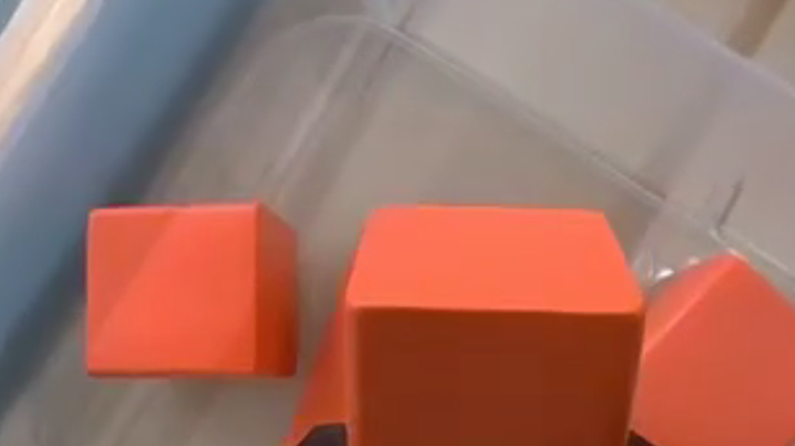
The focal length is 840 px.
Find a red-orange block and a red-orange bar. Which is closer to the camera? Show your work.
Red-orange block: pixel (192, 266), depth: about 14.2 cm
Red-orange bar: pixel (496, 295), depth: about 8.3 cm
Depths: 8.3 < 14.2
Closer: red-orange bar
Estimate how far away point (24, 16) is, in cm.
17.5
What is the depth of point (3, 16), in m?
0.18
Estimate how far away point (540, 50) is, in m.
0.17
